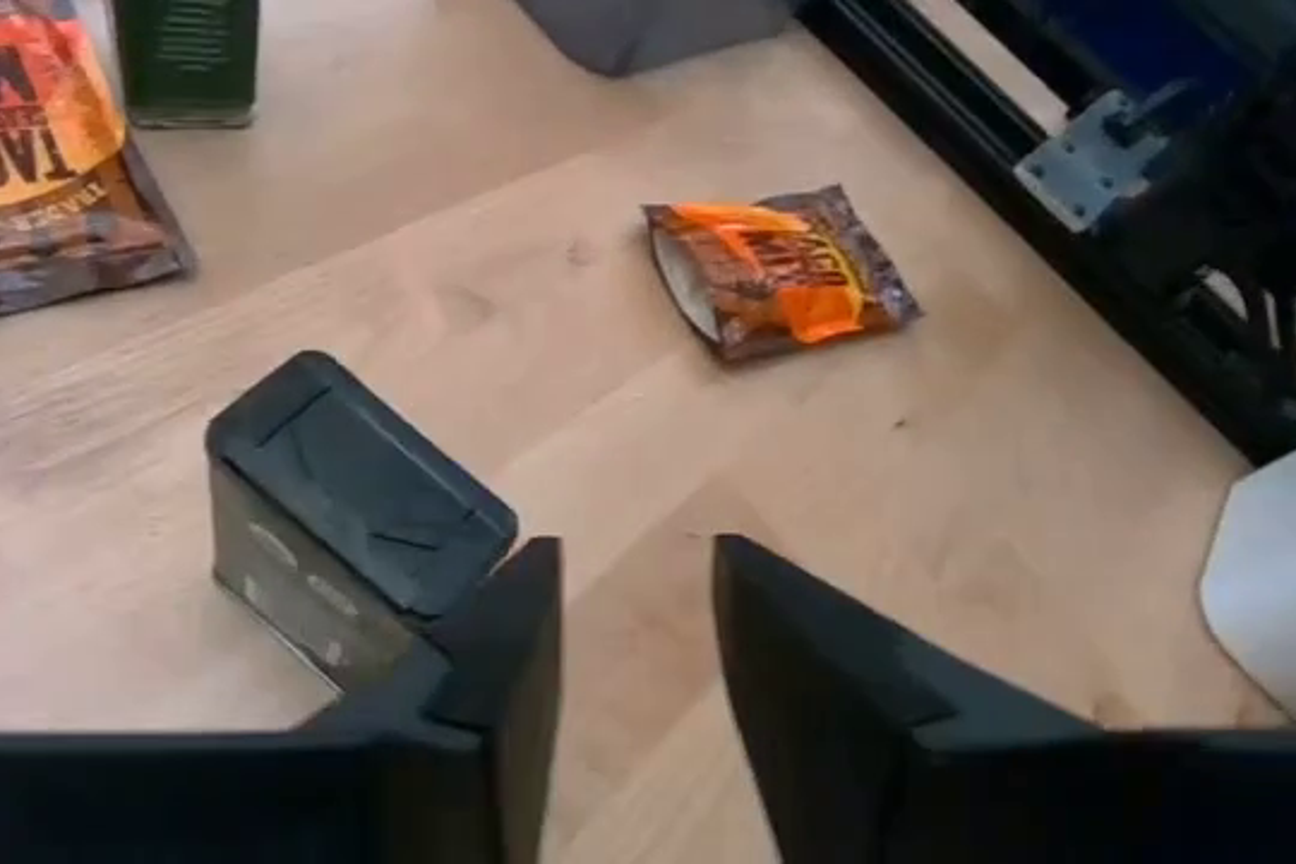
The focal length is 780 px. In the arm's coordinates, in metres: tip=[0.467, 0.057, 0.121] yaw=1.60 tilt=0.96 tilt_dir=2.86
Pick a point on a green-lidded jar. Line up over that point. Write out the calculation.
Green-lidded jar: pixel (188, 39)
Going straight down, the gripper lands at: (411, 736)
Error right in the picture ≈ -0.099 m
Error up in the picture ≈ 0.191 m
Picture right, in the arm's axes = (cos(yaw), sin(yaw)) = (cos(1.60), sin(1.60)) = (-0.029, 1.000)
Picture up, in the arm's axes = (-sin(yaw), cos(yaw)) = (-1.000, -0.029)
Move = error right × picture right + error up × picture up = -0.099 × (-0.029, 1.000) + 0.191 × (-1.000, -0.029) = (-0.188, -0.105) m
Goal = tip + move = (0.467, 0.057) + (-0.188, -0.105) = (0.279, -0.048) m
Distance to move = √((-0.188)² + (-0.105)²) = 0.215 m
Already lined up (within 0.02 m)? 0.215 ≥ 0.02, so no
